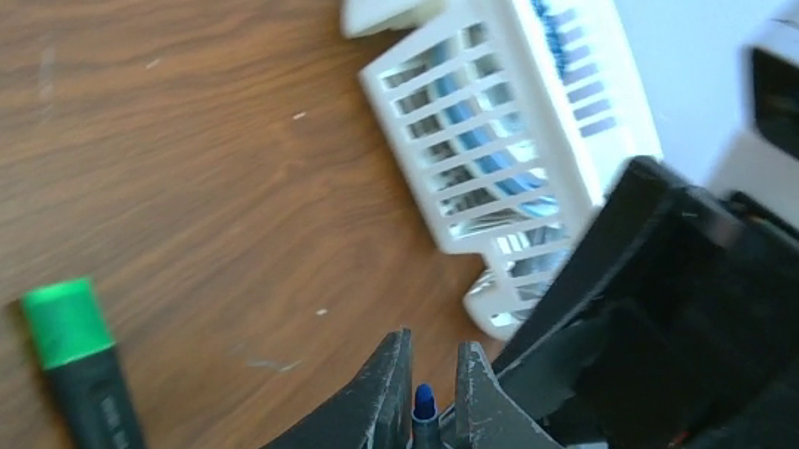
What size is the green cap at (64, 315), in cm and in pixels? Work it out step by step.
Physical span ~ 3.1 cm
Edge pixels: (53, 286), (80, 358)
Apparent span = sqrt((80 - 53)**2 + (358 - 286)**2) = 77 px
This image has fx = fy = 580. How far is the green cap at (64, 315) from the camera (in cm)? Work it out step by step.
Depth = focal length * physical span / apparent span = 580 * 3.1 / 77 = 23.4 cm
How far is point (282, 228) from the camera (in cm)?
36.8
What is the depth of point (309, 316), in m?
0.369
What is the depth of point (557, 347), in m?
0.185
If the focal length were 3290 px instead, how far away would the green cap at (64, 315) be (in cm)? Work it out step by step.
Depth = focal length * physical span / apparent span = 3290 * 3.1 / 77 = 132.5 cm
